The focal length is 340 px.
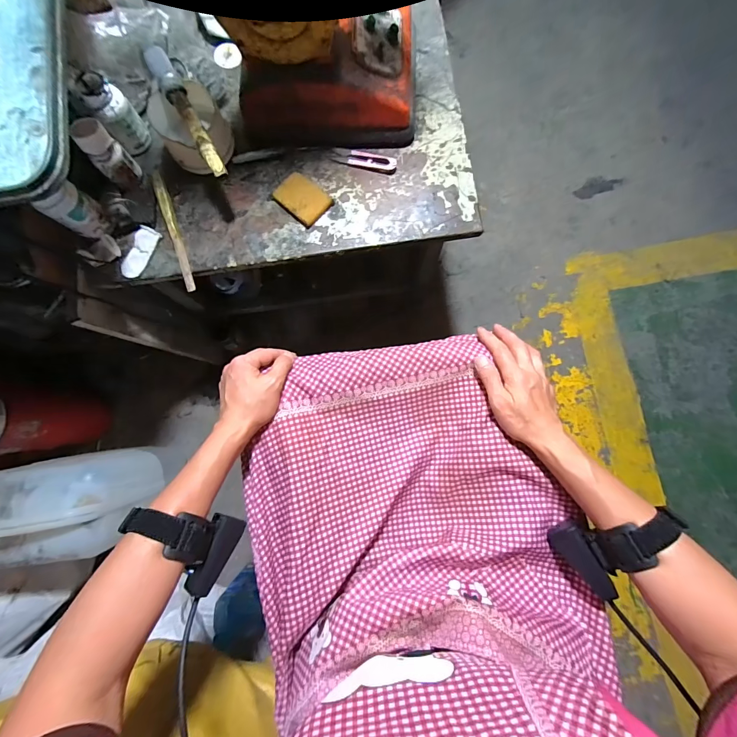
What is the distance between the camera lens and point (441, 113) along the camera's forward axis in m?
0.497

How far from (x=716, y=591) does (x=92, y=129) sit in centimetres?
76.9

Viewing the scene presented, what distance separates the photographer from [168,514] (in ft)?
0.967

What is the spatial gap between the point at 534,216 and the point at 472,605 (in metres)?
0.912

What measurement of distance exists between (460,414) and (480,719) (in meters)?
0.264

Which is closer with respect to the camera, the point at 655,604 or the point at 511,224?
the point at 655,604

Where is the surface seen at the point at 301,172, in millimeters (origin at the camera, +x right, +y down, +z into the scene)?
(-95, -279, 492)

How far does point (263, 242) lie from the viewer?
480 millimetres

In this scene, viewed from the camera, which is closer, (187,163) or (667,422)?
(187,163)

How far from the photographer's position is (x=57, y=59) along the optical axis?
31.2 cm

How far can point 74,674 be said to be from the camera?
0.219 m

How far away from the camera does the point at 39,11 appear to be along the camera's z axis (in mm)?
309

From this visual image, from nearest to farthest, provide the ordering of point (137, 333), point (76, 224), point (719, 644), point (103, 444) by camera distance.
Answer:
1. point (719, 644)
2. point (76, 224)
3. point (137, 333)
4. point (103, 444)

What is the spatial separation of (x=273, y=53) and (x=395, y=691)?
0.609 meters

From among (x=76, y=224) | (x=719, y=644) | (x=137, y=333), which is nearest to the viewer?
(x=719, y=644)

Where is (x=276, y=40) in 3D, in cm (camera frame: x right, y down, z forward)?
(-10.2, -36.3, 38.1)

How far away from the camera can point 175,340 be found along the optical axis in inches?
27.32

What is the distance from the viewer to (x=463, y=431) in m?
0.410

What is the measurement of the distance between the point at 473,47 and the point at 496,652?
4.383 ft

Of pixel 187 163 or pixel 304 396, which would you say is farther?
pixel 187 163

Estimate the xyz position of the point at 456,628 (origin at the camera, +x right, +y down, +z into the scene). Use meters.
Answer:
(0.076, 0.225, 0.299)

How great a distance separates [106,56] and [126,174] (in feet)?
0.478

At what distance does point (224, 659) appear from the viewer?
0.513 metres
